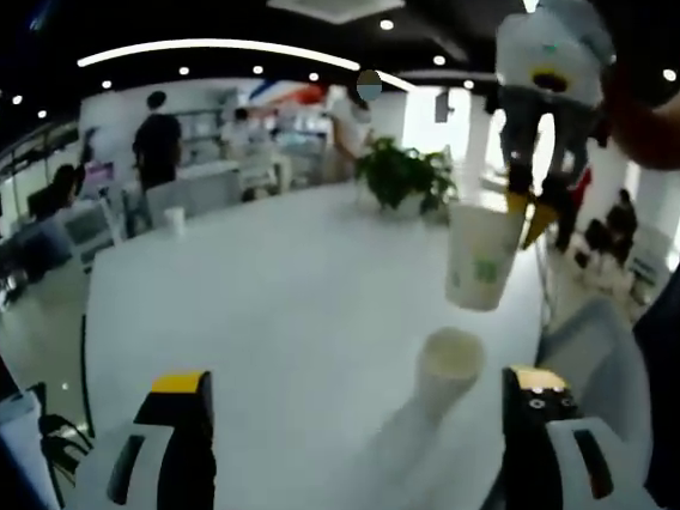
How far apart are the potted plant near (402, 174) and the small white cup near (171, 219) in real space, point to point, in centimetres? approximately 82.0 cm
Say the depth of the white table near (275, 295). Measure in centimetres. approximately 49.7 cm
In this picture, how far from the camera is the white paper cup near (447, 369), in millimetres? approximately 216 mm
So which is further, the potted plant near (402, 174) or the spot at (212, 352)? the potted plant near (402, 174)
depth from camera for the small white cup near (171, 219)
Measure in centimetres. approximately 75.3 cm
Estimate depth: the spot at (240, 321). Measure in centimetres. approximately 42.1 cm
